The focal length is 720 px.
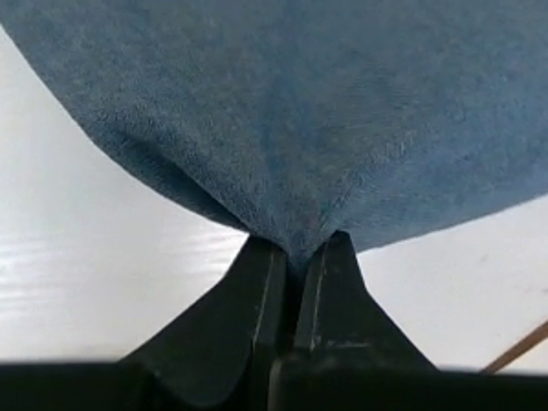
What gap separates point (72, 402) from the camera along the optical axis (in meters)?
0.037

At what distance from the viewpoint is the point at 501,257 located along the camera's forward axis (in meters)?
0.447

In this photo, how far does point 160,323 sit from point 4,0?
0.568 ft

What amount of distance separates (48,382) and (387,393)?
0.016 metres

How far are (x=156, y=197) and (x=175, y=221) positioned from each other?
0.017 m

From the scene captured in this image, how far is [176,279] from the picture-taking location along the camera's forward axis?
1.214ft

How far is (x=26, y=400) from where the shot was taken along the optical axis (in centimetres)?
3.5

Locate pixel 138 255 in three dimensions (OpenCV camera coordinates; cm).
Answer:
(-6.5, 2.4, 35.8)

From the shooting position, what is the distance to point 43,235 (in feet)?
1.107

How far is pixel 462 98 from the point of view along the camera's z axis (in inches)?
10.12

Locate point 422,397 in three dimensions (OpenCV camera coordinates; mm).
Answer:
(7, 9, 34)

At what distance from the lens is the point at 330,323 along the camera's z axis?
9.4cm

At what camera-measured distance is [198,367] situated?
80 mm

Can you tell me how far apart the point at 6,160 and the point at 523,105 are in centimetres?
21.7

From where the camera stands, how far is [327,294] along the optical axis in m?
0.104

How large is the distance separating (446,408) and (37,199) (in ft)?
1.043

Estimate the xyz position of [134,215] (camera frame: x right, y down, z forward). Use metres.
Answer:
(-0.065, 0.004, 0.348)
